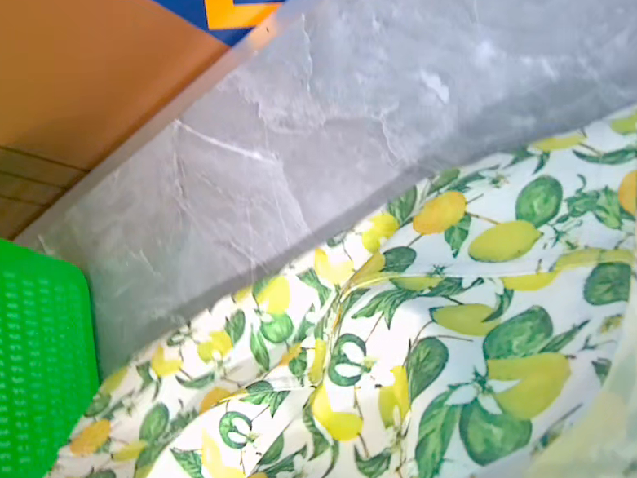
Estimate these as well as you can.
(1) nearer the camera? the spot at pixel column 437, row 203 or the spot at pixel column 205, row 12
Solution: spot at pixel column 437, row 203
(2) Camera-wise, the spot at pixel column 121, row 347 or the spot at pixel column 555, row 320, which is closer?
Solution: spot at pixel column 555, row 320
(3) More than 100 cm between the camera and the spot at pixel column 47, row 331? Return a boolean.
Solution: false
